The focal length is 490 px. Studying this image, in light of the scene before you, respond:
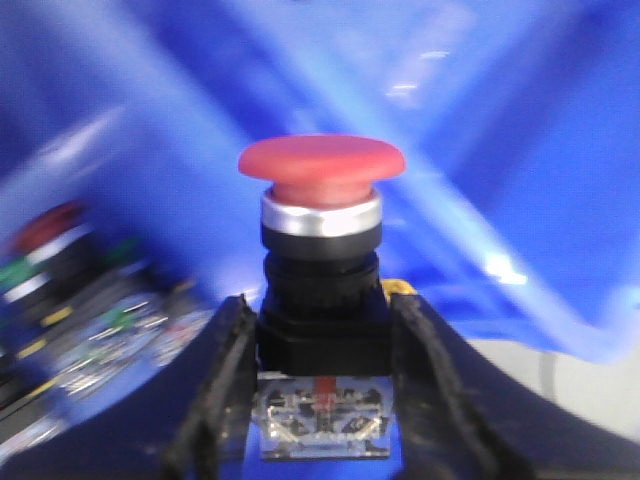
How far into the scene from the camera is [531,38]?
492mm

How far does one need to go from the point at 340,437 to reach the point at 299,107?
0.131 metres

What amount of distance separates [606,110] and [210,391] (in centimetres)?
41.7

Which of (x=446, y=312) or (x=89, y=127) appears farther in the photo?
(x=446, y=312)

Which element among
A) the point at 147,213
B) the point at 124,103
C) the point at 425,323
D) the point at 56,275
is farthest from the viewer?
the point at 147,213

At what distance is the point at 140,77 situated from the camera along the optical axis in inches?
6.53

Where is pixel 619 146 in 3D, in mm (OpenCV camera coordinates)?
(201, -48, 333)

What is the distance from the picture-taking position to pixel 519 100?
1.522 ft

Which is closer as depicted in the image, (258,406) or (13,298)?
(258,406)

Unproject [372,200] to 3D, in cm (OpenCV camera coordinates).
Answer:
(1.1, -0.4, 10.7)

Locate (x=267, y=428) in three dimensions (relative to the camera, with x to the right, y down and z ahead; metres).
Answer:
(-0.012, 0.048, 0.112)

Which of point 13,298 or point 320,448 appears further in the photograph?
point 13,298

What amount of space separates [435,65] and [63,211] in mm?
328

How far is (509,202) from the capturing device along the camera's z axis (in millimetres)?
401

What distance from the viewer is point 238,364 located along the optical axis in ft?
0.305

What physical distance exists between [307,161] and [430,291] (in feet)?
0.595

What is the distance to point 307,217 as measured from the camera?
103mm

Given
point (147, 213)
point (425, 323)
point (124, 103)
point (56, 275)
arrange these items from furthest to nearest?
point (147, 213), point (56, 275), point (124, 103), point (425, 323)

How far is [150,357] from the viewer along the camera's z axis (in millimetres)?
265

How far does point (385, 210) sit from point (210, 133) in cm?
7.9

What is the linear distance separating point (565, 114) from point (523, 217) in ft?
0.523

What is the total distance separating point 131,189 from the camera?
0.251 metres

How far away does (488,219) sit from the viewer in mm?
406
